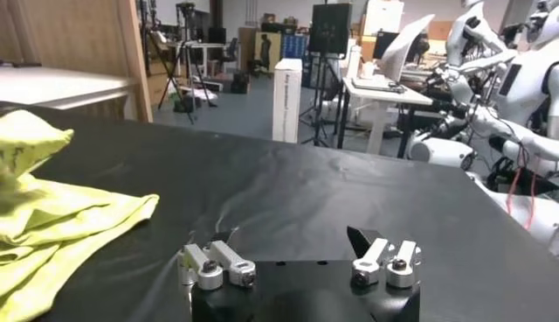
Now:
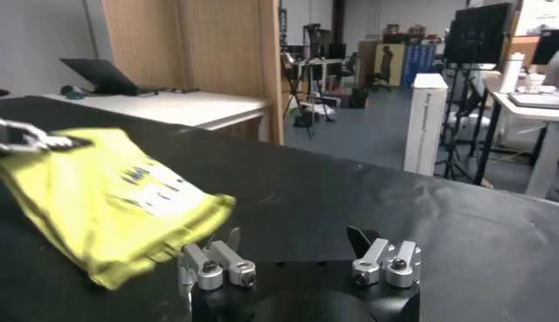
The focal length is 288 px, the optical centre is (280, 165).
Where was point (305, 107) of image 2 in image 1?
[186, 92]
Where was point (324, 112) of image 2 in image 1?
[206, 97]
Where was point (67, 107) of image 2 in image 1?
out of view
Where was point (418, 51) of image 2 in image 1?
[293, 41]
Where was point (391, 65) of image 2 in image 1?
[270, 52]
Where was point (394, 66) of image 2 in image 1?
[272, 53]
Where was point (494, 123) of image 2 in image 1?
[346, 104]
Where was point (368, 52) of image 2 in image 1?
[247, 38]
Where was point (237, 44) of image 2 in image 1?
[89, 13]
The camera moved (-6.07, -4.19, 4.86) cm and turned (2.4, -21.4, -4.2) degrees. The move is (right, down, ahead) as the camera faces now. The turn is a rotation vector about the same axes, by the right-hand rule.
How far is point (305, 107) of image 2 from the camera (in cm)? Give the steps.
Same point in image 1: (186, 92)
Lens distortion: small
Without the rotation = (186, 92) rotated by (-2.4, 21.4, 4.2) degrees = (302, 105)
Shift in x = 302 - 305 = -3 px, too small to triangulate
Depth by eye ≈ 451.2 cm
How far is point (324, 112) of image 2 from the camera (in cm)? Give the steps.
Same point in image 1: (206, 97)
Lens distortion: small
Without the rotation = (206, 97) rotated by (-2.4, 21.4, 4.2) degrees = (320, 110)
Shift in x = 320 - 324 = -4 px, too small to triangulate
Depth by eye ≈ 432.8 cm
